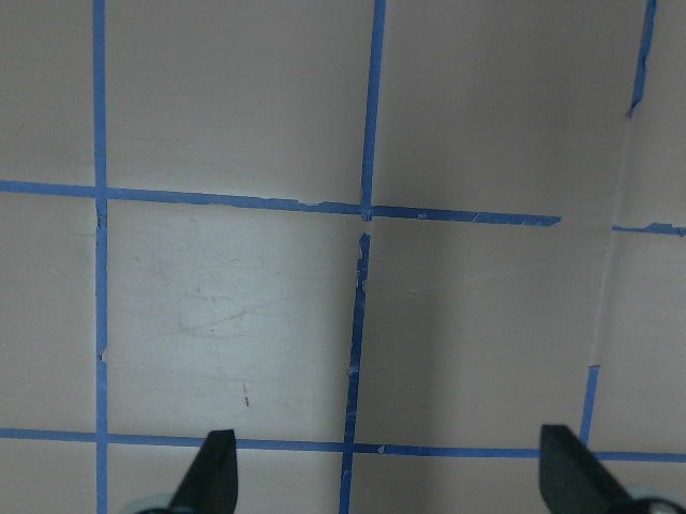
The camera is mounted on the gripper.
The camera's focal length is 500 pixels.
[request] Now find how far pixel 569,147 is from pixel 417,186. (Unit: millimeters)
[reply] 146 millimeters.
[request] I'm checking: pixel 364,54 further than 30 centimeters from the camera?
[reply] Yes.
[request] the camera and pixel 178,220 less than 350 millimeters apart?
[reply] No.
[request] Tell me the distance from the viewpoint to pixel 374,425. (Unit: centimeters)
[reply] 50.4 centimeters.
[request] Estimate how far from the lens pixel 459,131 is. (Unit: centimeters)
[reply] 45.8 centimeters.
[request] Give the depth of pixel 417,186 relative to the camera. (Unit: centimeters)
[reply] 46.5 centimeters.
